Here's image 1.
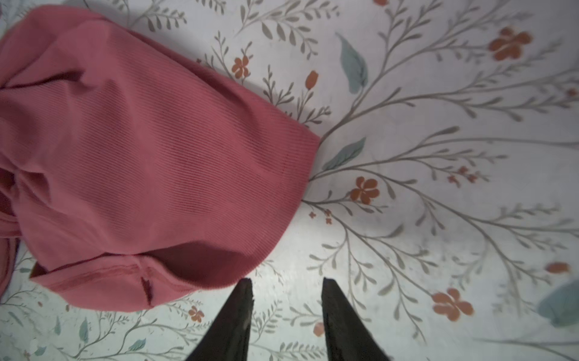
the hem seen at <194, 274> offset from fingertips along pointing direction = 4.3 cm
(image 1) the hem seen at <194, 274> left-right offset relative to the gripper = left 6.8 cm
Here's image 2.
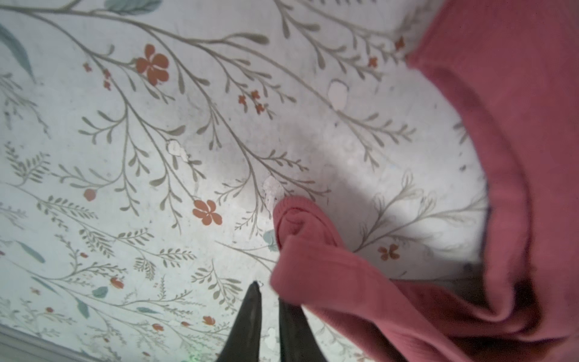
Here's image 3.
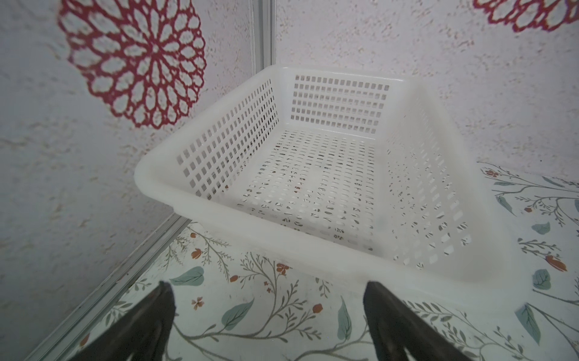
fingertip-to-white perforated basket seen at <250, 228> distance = 4.4 cm
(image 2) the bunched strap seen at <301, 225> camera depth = 10.4 cm
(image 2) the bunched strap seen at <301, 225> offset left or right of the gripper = right 1.5 cm
